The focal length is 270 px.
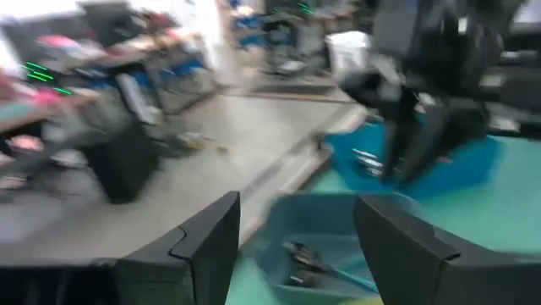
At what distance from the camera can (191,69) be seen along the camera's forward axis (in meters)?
4.64

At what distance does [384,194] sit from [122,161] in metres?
2.26

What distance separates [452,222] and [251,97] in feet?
12.61

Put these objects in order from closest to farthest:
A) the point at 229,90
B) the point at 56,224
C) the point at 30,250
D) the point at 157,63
the point at 30,250 < the point at 56,224 < the point at 157,63 < the point at 229,90

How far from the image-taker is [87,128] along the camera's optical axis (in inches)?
95.39

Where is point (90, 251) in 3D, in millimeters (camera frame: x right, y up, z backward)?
(-1244, -653, -1843)

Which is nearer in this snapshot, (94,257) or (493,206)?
(493,206)

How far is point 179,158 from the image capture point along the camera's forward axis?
9.308ft

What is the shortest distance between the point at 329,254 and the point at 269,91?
391.3cm

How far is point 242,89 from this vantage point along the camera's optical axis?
460.7 centimetres

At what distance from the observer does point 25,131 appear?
2.27 metres

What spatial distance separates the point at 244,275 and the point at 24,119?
8.275ft

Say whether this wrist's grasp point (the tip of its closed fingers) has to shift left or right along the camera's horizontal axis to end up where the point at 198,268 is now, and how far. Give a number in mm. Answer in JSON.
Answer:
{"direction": "left", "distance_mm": 27}

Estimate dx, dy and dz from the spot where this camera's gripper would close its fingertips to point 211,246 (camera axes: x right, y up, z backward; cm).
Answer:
(-2.6, -0.4, 4.0)

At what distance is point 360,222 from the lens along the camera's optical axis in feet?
0.32

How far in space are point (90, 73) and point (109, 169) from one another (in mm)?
1289

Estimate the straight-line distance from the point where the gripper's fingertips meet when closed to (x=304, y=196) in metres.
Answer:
0.31

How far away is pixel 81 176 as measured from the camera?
9.202 ft

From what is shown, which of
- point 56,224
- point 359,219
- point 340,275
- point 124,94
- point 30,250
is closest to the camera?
point 359,219

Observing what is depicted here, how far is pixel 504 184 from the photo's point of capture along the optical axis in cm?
45.0

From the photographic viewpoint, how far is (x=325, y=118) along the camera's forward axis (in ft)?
9.82

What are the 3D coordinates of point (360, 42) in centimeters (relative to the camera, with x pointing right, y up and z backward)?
(114.5, 146.4, -356.5)

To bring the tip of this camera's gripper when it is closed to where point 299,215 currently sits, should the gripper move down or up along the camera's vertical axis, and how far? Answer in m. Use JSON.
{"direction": "down", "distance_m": 0.075}

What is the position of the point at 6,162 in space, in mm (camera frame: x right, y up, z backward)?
(-2066, -56, -2103)

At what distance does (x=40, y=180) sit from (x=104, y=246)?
1.20m

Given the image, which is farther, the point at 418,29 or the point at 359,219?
the point at 418,29

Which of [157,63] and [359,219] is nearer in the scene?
[359,219]
